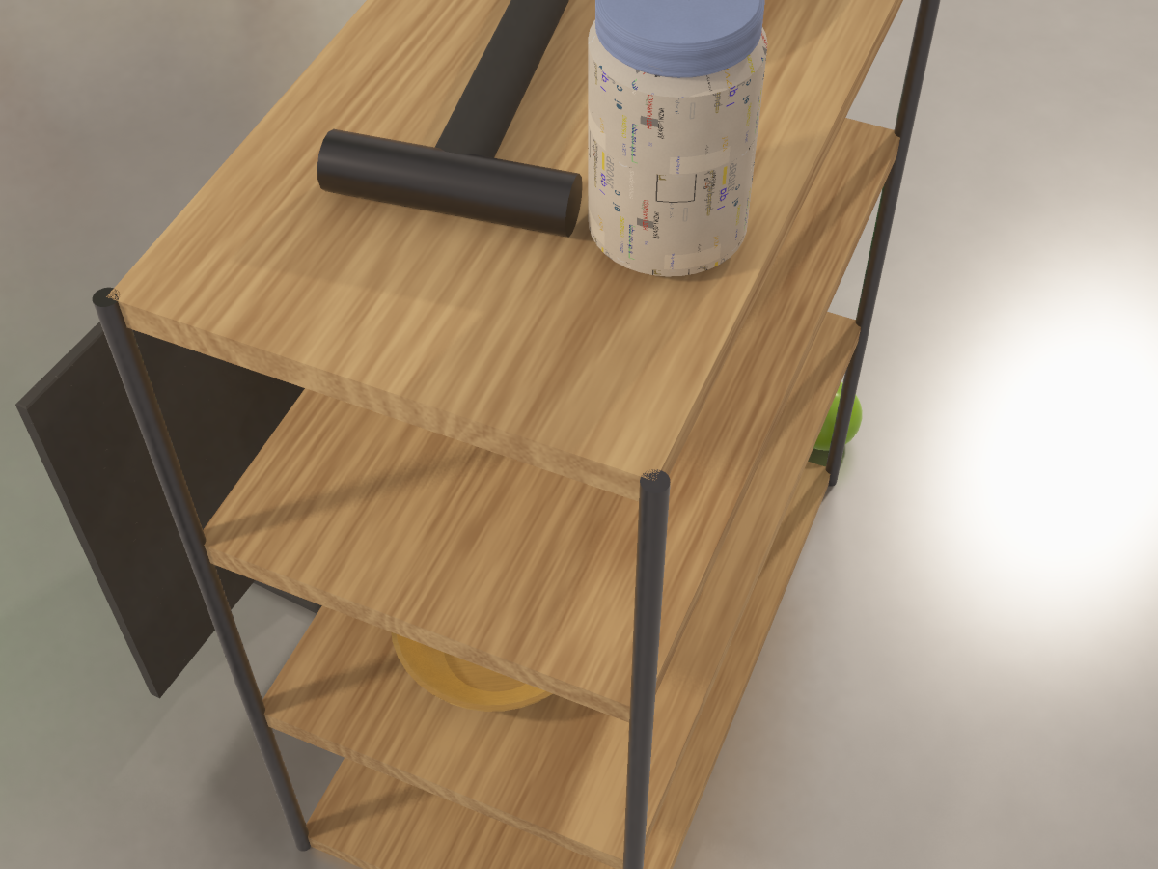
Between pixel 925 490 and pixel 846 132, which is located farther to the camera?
pixel 925 490

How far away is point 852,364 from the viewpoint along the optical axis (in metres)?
1.10

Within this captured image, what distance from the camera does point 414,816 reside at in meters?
1.02

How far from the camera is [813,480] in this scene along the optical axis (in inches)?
47.42

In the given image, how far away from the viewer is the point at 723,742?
3.507 feet

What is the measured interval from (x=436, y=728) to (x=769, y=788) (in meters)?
0.29

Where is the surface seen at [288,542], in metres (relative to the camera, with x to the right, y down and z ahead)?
(-0.146, 0.054, 0.742)

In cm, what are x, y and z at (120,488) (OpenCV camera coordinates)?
(-27.3, 3.2, 87.8)

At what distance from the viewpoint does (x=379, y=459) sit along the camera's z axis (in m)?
0.78

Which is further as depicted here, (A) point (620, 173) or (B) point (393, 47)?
(B) point (393, 47)

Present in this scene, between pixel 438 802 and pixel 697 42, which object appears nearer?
pixel 697 42

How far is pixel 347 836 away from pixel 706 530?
416 millimetres

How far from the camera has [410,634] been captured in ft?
2.37

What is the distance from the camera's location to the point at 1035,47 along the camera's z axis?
1.59 metres

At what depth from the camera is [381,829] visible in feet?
3.33

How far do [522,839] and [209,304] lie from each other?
0.54m

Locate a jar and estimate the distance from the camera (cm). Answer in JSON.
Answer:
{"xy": [673, 129], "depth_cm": 54.5}

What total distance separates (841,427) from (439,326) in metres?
0.62
